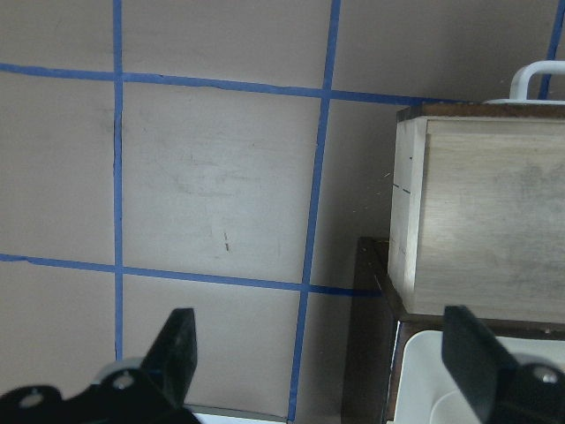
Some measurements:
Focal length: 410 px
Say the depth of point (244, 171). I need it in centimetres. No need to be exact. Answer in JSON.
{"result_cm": 50}
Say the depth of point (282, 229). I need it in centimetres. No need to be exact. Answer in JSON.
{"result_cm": 50}
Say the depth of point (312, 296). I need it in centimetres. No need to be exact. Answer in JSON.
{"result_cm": 52}
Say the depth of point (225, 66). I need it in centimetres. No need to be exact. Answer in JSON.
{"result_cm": 48}
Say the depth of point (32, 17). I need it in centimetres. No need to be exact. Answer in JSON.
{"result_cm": 48}
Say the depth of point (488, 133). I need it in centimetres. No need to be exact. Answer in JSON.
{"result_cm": 35}
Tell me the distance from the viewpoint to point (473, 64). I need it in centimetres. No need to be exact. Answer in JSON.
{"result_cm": 47}
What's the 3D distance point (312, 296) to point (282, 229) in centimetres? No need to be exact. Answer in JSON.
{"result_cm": 9}
